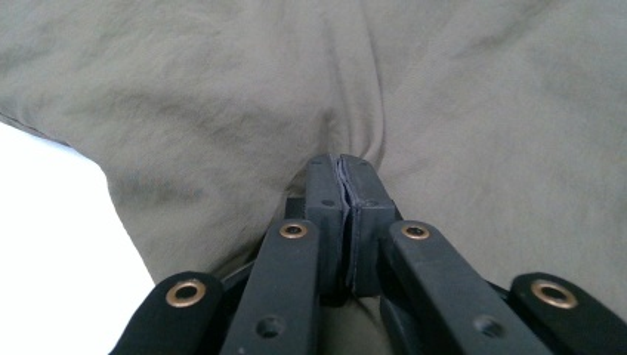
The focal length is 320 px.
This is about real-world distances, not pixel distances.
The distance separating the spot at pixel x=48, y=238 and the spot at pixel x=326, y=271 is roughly 9.5 cm.
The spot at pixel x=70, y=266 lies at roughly 10.3 cm from the camera.
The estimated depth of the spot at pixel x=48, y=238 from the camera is 10.7 cm.
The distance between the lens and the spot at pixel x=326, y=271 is 8.5 cm.
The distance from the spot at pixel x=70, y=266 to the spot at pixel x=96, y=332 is 2.4 cm.
